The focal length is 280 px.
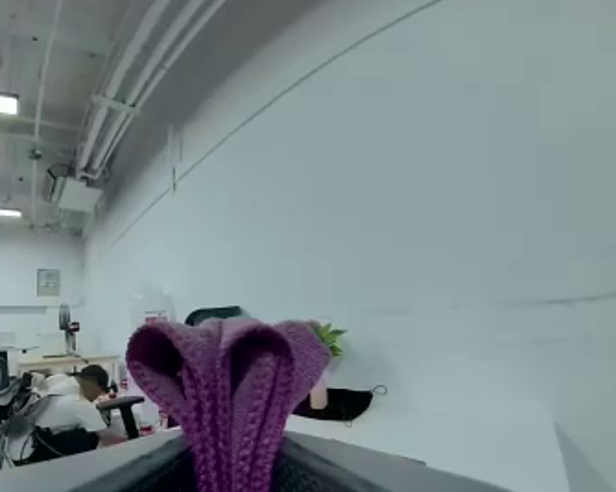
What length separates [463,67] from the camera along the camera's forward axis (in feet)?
2.845

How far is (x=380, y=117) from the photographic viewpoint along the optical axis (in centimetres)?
104.1

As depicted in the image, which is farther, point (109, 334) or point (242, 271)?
point (109, 334)

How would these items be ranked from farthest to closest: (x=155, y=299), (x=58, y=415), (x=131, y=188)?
(x=131, y=188)
(x=155, y=299)
(x=58, y=415)

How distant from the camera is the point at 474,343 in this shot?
73.8cm

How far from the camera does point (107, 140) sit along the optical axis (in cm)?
215.6

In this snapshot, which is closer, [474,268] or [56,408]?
[474,268]

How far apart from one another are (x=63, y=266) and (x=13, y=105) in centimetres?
376.3

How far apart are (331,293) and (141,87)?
200.4cm

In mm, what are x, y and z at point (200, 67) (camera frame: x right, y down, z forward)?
(-812, -1516, 2043)

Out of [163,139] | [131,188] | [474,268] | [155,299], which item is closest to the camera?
[474,268]

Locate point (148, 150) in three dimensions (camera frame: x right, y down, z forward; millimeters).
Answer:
(-1568, -1036, 2512)

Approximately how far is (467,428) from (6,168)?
16.863 ft

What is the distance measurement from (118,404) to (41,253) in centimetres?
485.0

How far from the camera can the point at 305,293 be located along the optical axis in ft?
3.690

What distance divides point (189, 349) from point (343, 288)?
3.190 ft

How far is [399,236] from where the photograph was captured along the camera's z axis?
3.075ft

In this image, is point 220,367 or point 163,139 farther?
point 163,139

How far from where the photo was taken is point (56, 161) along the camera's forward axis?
2.791 meters

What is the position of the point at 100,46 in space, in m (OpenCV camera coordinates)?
(-1.768, -1.958, 1.902)

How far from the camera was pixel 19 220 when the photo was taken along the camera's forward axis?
129.26 inches

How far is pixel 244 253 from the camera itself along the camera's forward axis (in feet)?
4.553

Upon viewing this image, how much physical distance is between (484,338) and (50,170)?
13.552 feet
